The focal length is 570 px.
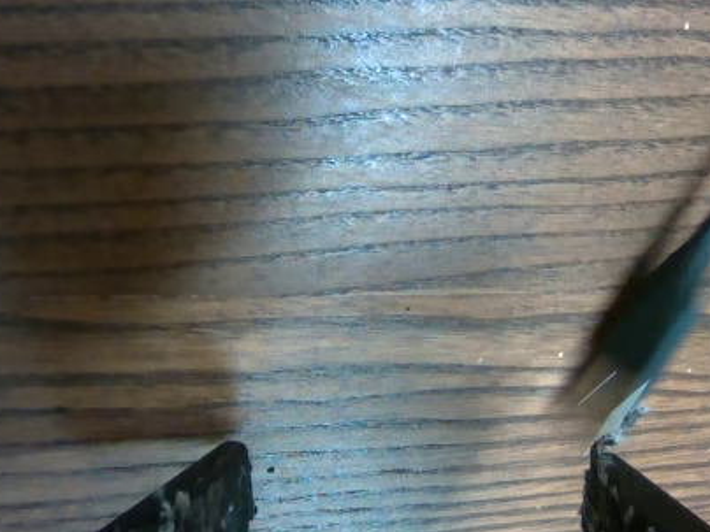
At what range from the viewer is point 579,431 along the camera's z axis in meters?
0.126

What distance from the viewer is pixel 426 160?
0.336ft

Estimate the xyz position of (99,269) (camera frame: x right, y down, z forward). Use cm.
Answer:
(-4.0, 0.1, 9.6)

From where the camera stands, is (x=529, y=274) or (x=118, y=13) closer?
(x=118, y=13)

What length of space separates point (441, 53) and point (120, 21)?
50 mm

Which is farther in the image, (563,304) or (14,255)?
(563,304)

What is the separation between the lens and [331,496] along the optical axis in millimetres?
116

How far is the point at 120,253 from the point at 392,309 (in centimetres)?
4.7

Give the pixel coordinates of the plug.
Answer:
(661, 309)

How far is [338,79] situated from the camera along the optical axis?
0.315ft

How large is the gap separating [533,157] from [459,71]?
2.2 centimetres

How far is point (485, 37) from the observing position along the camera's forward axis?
9.9cm

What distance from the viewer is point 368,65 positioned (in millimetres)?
96

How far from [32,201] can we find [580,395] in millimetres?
111

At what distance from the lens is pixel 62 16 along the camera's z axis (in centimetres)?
8.7

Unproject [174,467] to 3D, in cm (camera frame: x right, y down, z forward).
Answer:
(-3.2, 3.7, 10.8)

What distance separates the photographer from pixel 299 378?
108mm

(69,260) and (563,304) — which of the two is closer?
(69,260)
